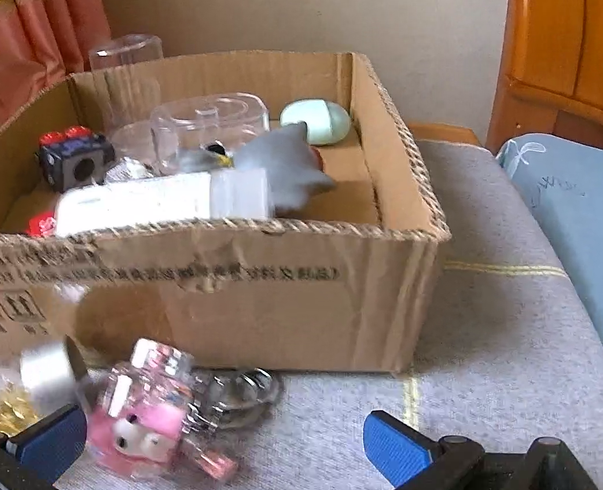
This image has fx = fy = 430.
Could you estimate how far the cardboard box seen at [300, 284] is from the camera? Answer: approx. 14.2 cm
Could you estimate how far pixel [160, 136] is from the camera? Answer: approx. 26.4 cm
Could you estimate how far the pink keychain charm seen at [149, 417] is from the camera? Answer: approx. 13.3 cm
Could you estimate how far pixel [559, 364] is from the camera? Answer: approx. 18.8 cm
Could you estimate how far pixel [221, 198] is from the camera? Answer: approx. 14.7 cm
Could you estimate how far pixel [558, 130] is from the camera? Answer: approx. 63.3 cm
